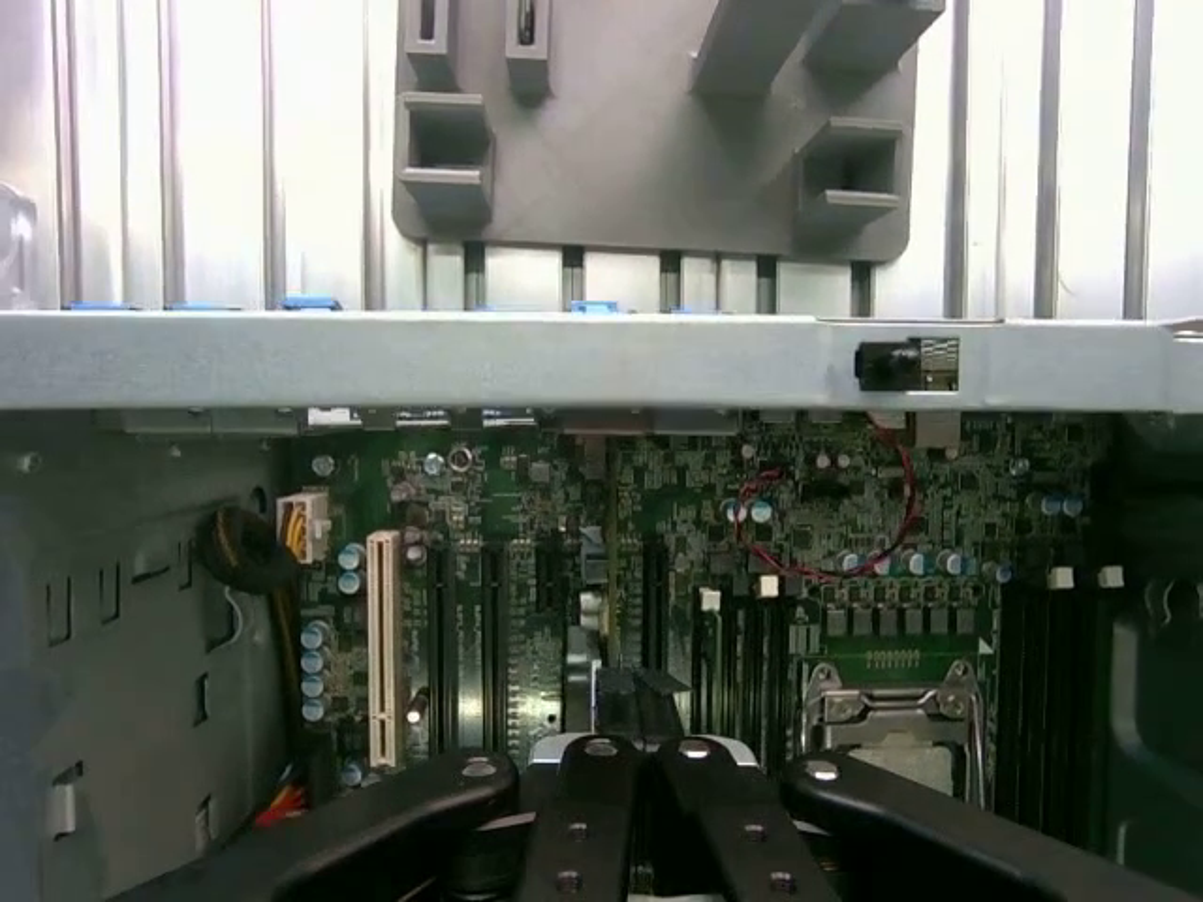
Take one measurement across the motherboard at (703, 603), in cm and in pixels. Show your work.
Real span ≈ 27.2 cm
Endpoints: (300, 596), (998, 609)
Apparent span = √((998 - 300)² + (609 - 596)²) = 698 px
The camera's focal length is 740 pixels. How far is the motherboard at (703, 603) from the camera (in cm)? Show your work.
Depth = focal length × real span / apparent span = 740 × 27.2 / 698 = 28.8 cm
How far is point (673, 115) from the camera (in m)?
0.294
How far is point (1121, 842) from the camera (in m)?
0.293
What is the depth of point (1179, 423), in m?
0.221
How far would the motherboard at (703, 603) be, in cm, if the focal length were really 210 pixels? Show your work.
Depth = focal length × real span / apparent span = 210 × 27.2 / 698 = 8.2 cm
